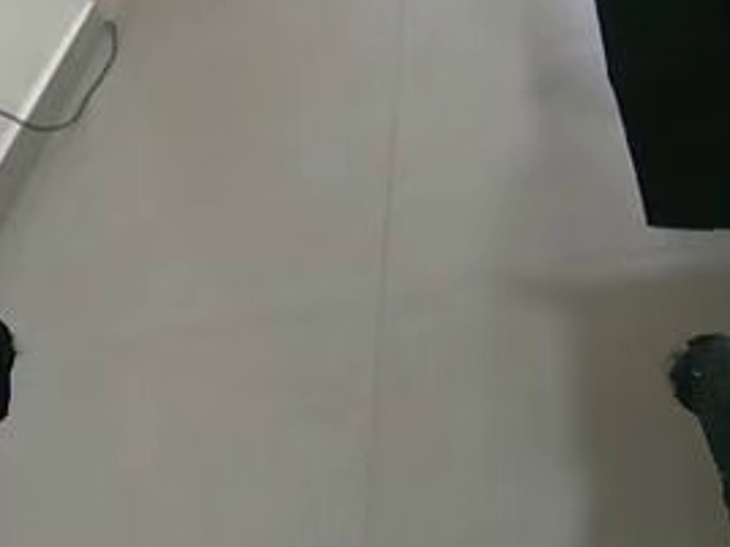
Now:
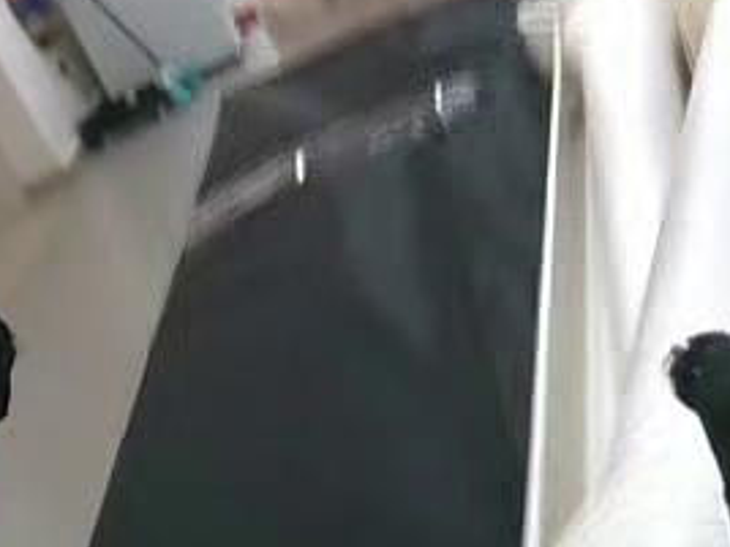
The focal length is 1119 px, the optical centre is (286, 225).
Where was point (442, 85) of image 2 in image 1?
out of view
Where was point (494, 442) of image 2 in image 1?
out of view
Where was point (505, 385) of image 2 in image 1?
out of view
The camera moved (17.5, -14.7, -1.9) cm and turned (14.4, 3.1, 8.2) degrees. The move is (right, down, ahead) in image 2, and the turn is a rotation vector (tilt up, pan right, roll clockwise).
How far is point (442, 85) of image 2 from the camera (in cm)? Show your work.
Same point in image 1: out of view, so can't triangulate
Estimated depth: about 61.6 cm
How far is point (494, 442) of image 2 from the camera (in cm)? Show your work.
Same point in image 1: out of view, so can't triangulate
Estimated depth: about 32.8 cm
